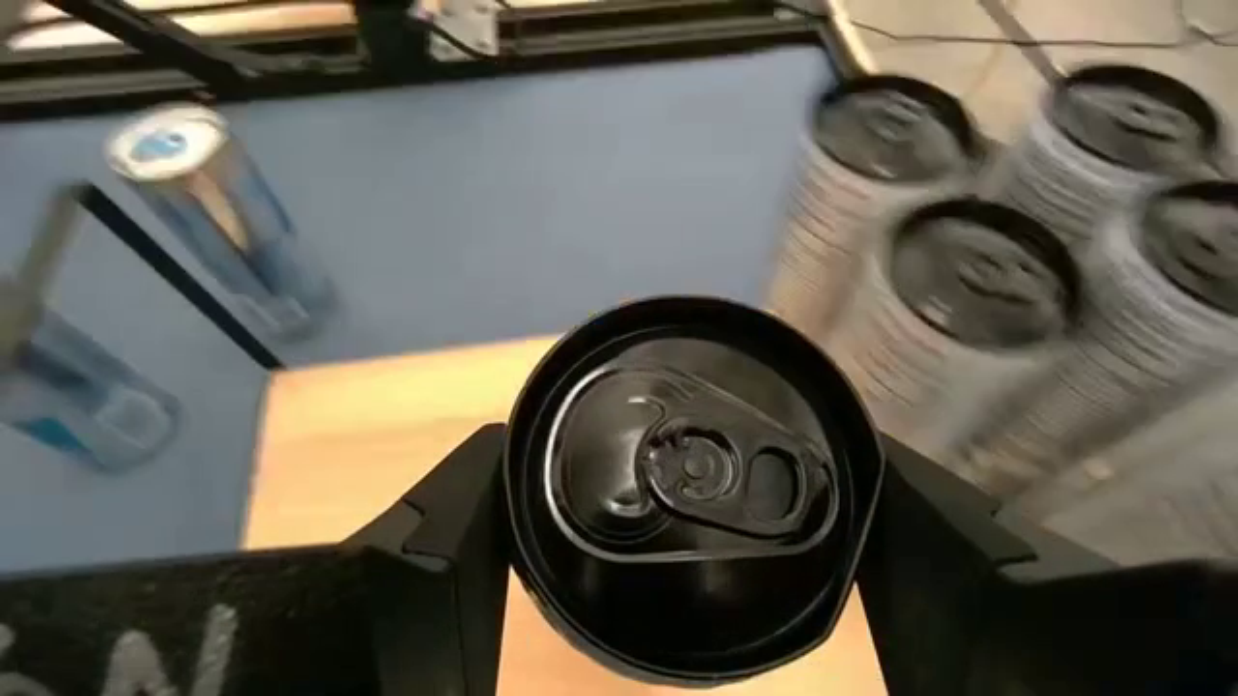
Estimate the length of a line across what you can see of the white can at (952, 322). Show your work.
True span ≈ 5.2 cm
Endpoints: (865, 271), (1039, 373)
Span in the image = sqrt((1039 - 865)^2 + (373 - 271)^2) = 202 px
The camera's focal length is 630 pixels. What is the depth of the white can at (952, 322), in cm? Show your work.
Depth = focal length * true span / span in the image = 630 * 5.2 / 202 = 16.2 cm
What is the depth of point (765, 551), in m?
0.090
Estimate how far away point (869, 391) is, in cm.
19.3
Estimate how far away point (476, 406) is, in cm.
32.4
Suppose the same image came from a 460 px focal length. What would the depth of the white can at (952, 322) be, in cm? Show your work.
Depth = focal length * true span / span in the image = 460 * 5.2 / 202 = 11.8 cm
